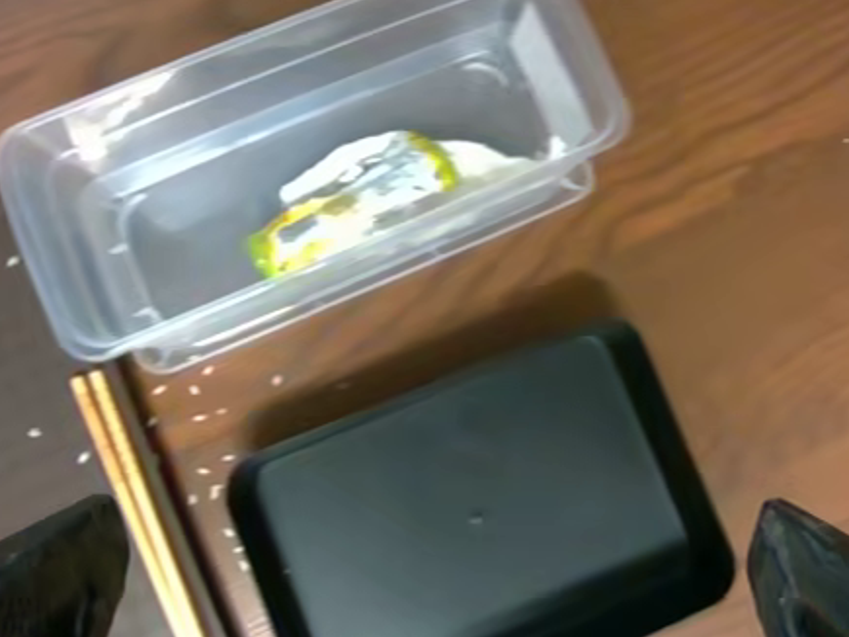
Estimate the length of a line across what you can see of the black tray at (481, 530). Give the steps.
Physical size ~ 27.6 cm
Edges: (271, 614), (687, 455)
Size in pixels = sqrt((687 - 271)**2 + (614 - 455)**2) = 445 px
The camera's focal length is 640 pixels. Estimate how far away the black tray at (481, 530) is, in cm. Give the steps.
Distance = focal length * physical size / size in pixels = 640 * 27.6 / 445 = 39.7 cm
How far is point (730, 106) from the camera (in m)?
0.45
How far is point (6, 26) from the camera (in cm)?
43.4
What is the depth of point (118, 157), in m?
0.39
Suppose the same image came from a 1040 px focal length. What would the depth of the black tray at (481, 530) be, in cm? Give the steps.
Distance = focal length * physical size / size in pixels = 1040 * 27.6 / 445 = 64.5 cm
